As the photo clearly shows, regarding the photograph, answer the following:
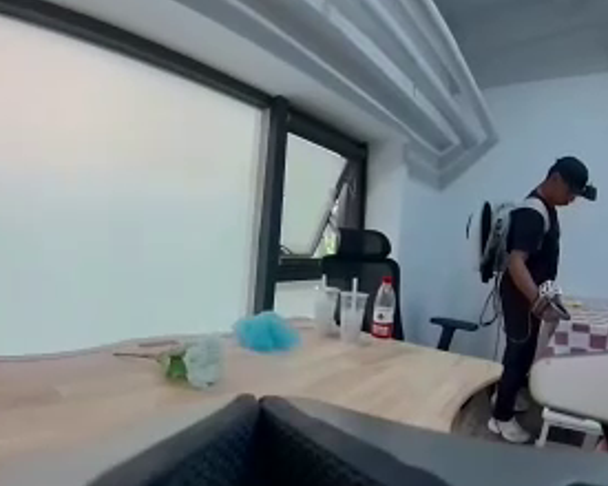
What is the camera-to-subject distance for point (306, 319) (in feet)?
4.377

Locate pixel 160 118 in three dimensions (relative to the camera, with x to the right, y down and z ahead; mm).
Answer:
(-557, -496, 1180)

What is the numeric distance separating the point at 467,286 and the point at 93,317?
2809 mm

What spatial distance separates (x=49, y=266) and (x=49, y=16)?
833 mm

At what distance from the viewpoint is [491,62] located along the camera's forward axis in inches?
109.35

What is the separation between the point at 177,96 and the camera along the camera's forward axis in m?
1.237

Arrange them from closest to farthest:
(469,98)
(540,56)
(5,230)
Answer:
(5,230), (469,98), (540,56)

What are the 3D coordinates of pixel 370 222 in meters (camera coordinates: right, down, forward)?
(0.459, -0.143, 2.308)

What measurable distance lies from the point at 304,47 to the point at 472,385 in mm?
1401

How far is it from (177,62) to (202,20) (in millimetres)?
272

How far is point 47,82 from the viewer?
2.704 ft

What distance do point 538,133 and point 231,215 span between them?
2704mm

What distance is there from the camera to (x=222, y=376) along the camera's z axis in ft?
2.257

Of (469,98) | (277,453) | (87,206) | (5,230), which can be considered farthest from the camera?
(469,98)

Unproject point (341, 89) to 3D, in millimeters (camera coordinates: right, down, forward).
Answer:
(204, -769, 1594)

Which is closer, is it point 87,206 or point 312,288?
point 87,206

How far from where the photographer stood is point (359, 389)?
70.7 cm

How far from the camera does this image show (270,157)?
62.45 inches

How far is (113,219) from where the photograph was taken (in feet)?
3.465

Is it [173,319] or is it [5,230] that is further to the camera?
[173,319]

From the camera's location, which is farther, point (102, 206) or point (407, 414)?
point (102, 206)

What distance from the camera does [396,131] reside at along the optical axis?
2106 mm

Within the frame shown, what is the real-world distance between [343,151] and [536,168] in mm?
1745
